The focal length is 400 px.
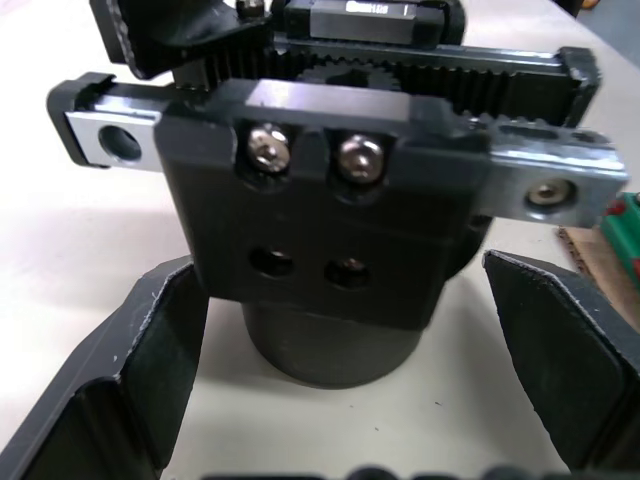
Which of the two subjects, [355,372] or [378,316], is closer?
[378,316]

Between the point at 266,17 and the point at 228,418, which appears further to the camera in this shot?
the point at 228,418

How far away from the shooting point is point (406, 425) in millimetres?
87

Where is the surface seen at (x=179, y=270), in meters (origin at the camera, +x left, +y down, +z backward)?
(0.027, 0.006, -0.077)

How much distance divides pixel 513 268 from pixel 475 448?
3.9 centimetres

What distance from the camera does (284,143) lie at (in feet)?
0.167

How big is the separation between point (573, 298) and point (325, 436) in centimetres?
5.7

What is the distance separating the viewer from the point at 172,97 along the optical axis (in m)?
0.064

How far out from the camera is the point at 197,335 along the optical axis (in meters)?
0.084

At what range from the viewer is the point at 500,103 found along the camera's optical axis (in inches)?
2.64

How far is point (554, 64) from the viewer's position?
65 millimetres

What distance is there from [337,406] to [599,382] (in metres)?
0.052

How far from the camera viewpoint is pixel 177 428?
7.1cm

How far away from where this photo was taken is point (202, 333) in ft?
0.287

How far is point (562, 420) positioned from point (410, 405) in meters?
0.032

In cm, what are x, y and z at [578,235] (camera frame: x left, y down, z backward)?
(-8.3, -0.1, -12.4)

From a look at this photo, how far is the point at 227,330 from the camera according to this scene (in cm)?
10.3

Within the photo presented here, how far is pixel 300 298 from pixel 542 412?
0.053m

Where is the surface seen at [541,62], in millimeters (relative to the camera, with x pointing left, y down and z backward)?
(-37, -30, -65)

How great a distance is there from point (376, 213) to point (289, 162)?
0.013 m

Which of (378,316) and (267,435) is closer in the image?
(378,316)
